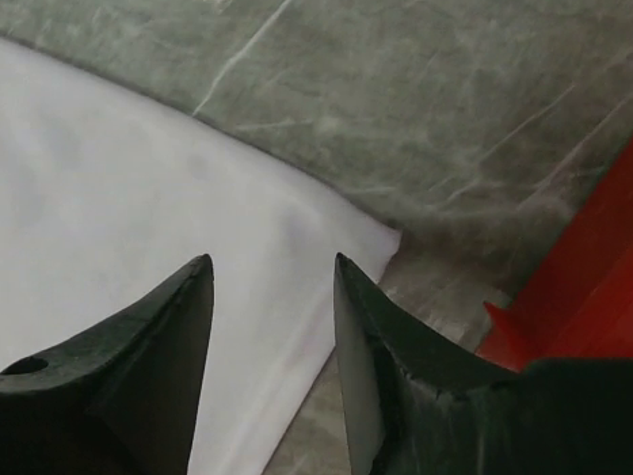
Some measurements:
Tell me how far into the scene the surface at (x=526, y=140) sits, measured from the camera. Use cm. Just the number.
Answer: 20.1
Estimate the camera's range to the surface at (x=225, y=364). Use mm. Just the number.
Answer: 239
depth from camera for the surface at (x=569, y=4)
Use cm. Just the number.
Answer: 18.4
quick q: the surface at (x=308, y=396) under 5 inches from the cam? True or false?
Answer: False.
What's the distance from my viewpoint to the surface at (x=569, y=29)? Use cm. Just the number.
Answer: 18.7
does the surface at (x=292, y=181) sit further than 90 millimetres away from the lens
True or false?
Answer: True.
